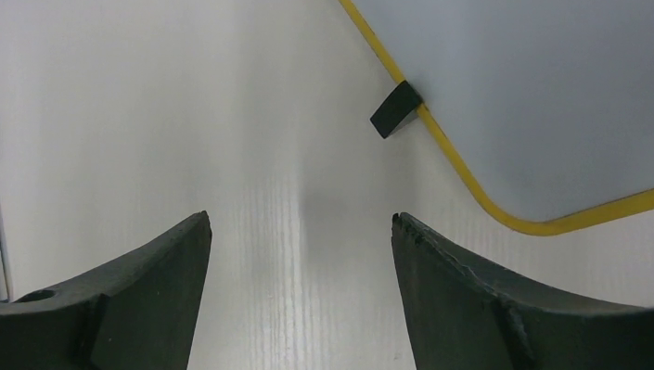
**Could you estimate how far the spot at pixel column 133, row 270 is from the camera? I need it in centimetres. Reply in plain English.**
In this image, the depth of the spot at pixel column 133, row 270 is roughly 9 centimetres.

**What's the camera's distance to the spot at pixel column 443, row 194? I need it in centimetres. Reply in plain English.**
The estimated depth of the spot at pixel column 443, row 194 from the camera is 21 centimetres.

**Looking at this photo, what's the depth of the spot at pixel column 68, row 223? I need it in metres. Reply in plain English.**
The range from the camera to the spot at pixel column 68, row 223 is 0.24 metres.

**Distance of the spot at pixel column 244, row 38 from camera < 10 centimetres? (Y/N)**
N

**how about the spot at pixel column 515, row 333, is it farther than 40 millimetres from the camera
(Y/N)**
Y

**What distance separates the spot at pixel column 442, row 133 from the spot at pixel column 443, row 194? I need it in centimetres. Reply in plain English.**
Straight-line distance, the spot at pixel column 442, row 133 to the spot at pixel column 443, row 194: 4 centimetres.

